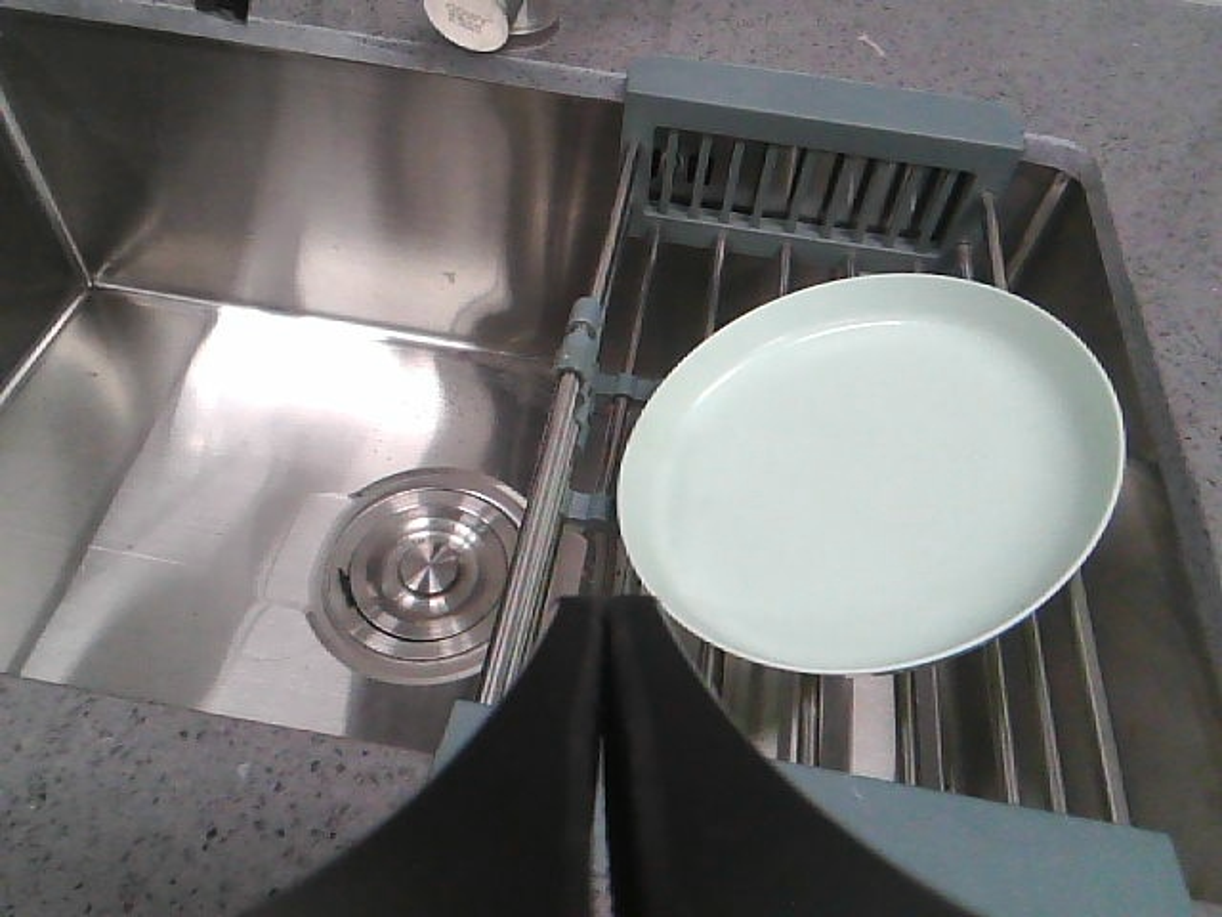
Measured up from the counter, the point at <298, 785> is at 0.0 centimeters.
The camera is 25.2 centimeters above the counter.
